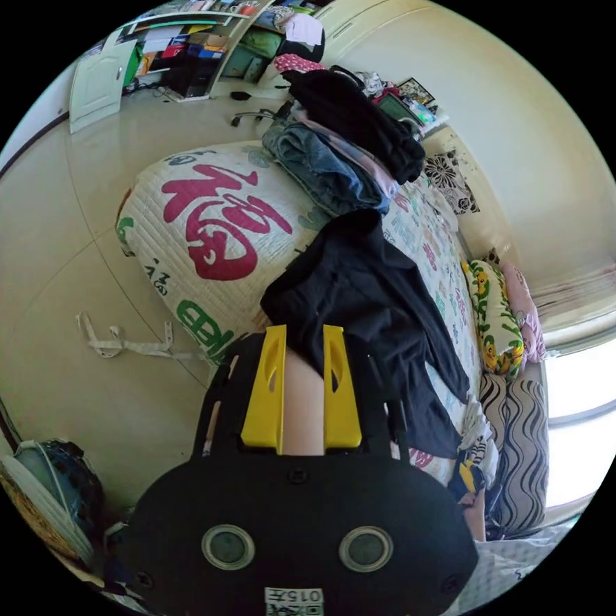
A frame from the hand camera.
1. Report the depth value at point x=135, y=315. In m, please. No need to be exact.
The estimated depth of point x=135, y=315 from the camera is 0.59 metres.
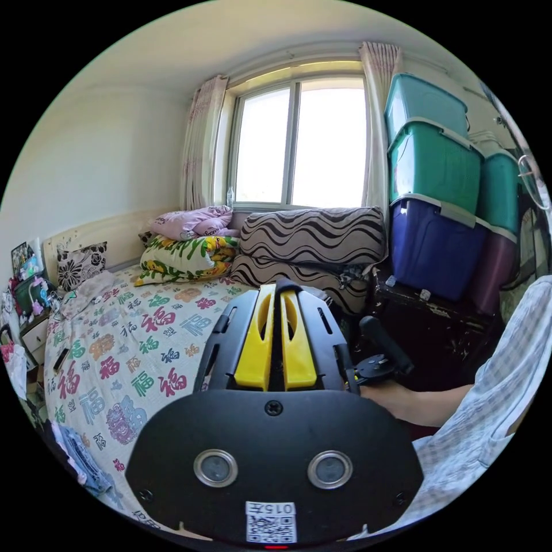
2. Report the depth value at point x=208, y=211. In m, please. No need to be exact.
The estimated depth of point x=208, y=211 from the camera is 1.56 metres.
